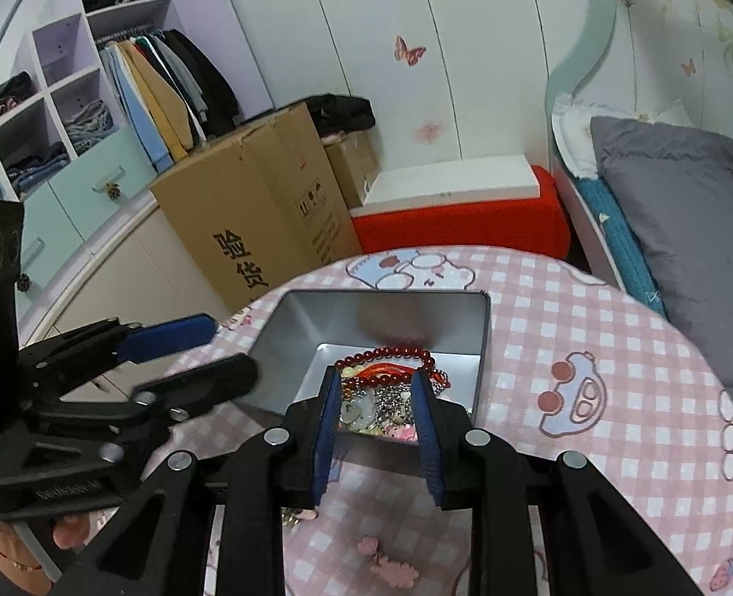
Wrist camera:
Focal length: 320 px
distance from the silver metal tin at x=375, y=316 to the spot at x=583, y=132 is roughly 44.3 inches
The 3D distance between the pink charm at x=386, y=563 and the spot at x=150, y=210 comes to 41.6 inches.
From the camera's viewpoint, the closer of the pink charm at x=386, y=563 and the silver metal tin at x=375, y=316 is the pink charm.
The vector from the spot at x=538, y=279 to the spot at x=131, y=481 has a length of 11.4 inches.
In camera coordinates, the spot at x=583, y=132 has a depth of 32.6 inches.
In camera coordinates, the spot at x=538, y=279 has a depth of 9.8 inches.
